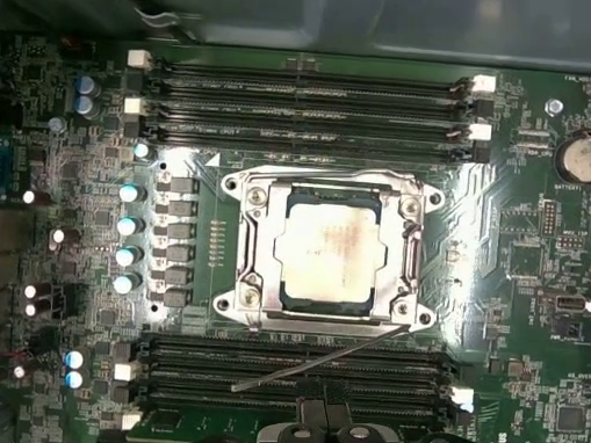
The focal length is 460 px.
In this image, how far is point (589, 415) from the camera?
0.22m

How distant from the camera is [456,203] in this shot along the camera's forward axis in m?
0.22

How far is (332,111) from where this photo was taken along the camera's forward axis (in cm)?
21.3

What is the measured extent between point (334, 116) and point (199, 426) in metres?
0.15

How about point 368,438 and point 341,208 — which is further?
point 341,208

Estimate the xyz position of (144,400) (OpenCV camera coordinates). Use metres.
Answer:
(-0.069, 0.082, 0.207)

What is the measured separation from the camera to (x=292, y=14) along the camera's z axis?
18.4 cm

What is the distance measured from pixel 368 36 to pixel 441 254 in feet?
0.34

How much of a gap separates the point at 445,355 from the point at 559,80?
0.460 ft

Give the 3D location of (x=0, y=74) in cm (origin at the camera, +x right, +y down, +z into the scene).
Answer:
(-13.6, -6.8, 21.0)

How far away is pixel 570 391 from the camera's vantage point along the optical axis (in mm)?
219

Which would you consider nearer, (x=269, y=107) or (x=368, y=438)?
(x=368, y=438)

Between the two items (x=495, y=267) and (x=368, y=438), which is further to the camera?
(x=495, y=267)

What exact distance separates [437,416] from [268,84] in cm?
17.3

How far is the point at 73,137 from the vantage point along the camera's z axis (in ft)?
0.70

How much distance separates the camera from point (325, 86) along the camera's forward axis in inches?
8.30

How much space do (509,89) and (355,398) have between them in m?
0.16

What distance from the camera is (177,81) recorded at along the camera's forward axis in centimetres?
21.2

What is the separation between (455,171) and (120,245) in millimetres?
161

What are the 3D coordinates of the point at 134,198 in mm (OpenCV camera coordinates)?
(-73, -10, 207)

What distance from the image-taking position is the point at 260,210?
213mm
